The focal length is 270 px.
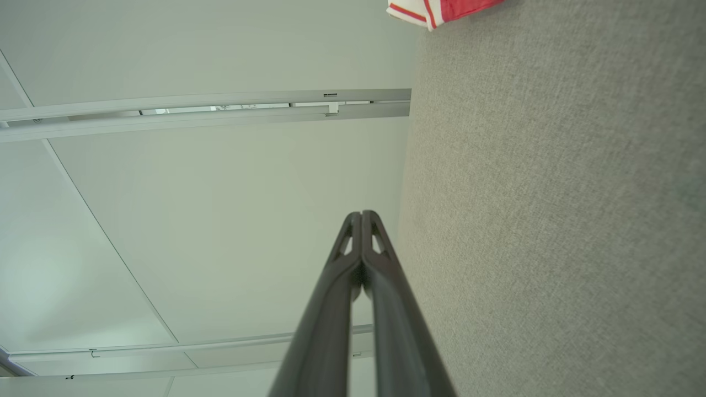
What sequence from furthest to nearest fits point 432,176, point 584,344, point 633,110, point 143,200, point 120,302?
point 120,302 → point 143,200 → point 432,176 → point 584,344 → point 633,110

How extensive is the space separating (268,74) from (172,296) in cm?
87.6

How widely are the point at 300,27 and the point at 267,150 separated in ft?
1.06

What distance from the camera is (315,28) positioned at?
0.64 meters

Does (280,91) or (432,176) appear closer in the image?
(432,176)

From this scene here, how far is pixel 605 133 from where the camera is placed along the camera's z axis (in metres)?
0.13

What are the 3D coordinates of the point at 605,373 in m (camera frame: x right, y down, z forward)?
(0.134, 0.093, 0.135)

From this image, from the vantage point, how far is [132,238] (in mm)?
856

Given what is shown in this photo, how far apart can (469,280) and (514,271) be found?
0.221ft

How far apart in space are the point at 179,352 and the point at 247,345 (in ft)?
0.96

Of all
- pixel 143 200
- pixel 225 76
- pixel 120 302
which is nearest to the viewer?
pixel 225 76

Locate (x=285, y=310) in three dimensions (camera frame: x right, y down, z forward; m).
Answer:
(-0.267, 0.458, 1.105)

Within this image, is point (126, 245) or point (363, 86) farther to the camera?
point (126, 245)

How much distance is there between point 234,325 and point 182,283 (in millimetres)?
288

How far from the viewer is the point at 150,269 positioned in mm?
926

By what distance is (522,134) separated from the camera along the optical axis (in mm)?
180

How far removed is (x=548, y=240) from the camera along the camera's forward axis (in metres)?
0.17

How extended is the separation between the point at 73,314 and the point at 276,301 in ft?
2.56

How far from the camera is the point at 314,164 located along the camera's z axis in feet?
2.64

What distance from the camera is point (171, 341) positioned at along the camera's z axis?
112.0 centimetres

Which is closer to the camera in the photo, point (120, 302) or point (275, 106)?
point (275, 106)

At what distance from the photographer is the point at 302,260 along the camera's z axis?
98.5 centimetres

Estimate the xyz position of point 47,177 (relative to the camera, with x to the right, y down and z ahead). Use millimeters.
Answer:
(-858, -59, 728)
